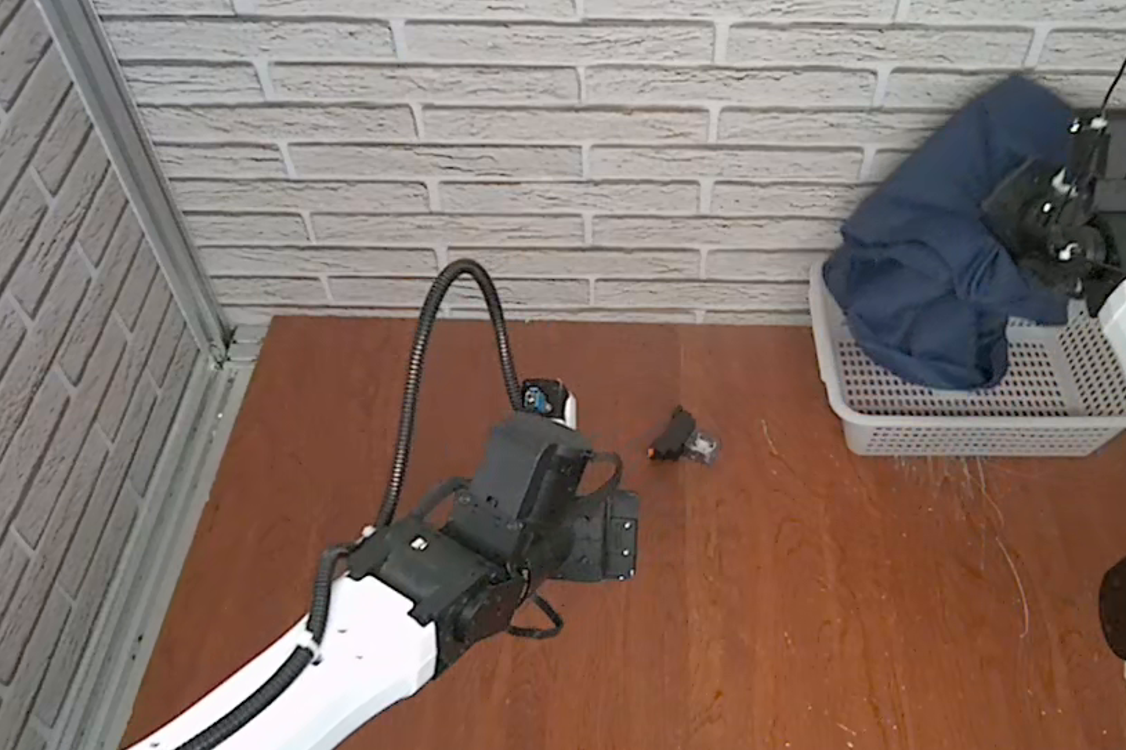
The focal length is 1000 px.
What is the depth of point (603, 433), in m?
1.15
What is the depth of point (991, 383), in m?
1.00
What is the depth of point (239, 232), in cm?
116.7
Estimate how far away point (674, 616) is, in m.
0.99
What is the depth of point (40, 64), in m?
0.92
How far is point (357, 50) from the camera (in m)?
1.00
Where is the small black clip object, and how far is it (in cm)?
(680, 439), 112.3 cm
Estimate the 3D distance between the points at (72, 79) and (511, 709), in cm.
74.0
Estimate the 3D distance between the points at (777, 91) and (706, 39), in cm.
9.7
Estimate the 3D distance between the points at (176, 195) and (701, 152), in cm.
58.5
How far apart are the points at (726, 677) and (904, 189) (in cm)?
55.0
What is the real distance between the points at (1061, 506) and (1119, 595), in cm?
44.9
